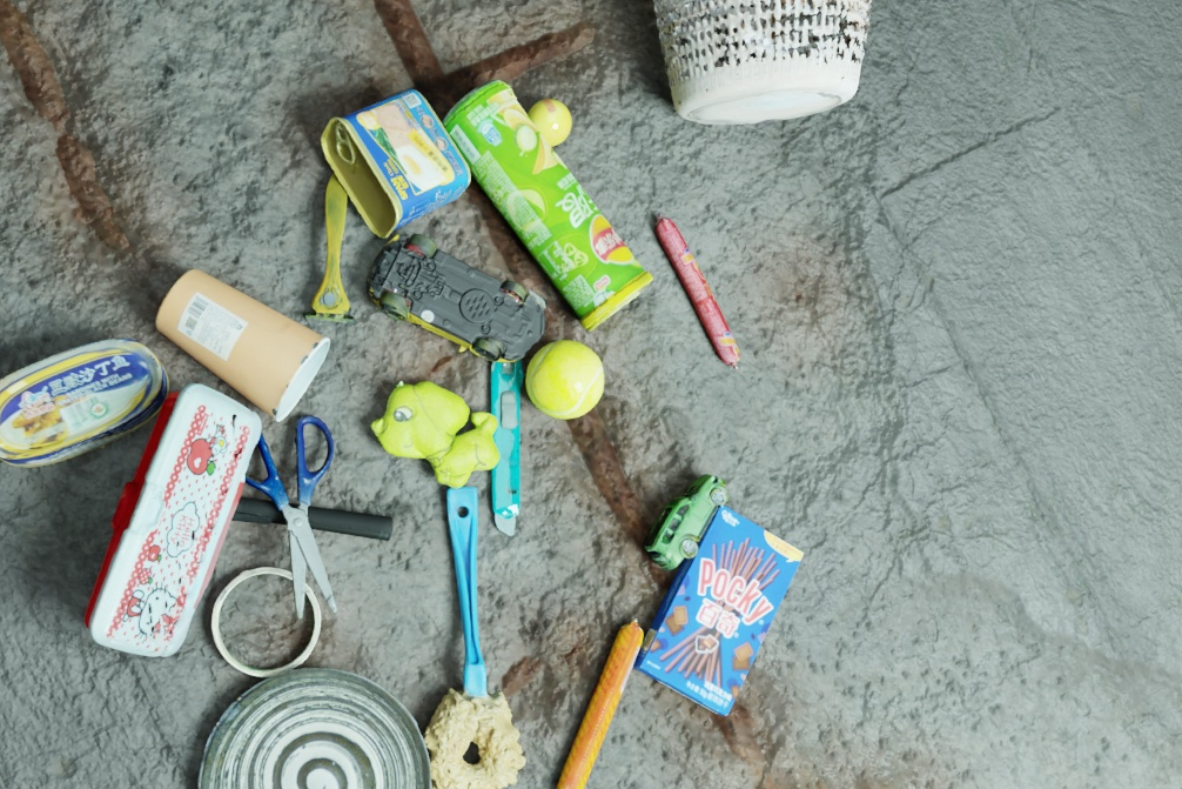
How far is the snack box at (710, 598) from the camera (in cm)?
91.0
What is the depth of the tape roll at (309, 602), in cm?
85.8
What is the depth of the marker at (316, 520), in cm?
87.1
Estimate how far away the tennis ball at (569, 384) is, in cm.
89.7
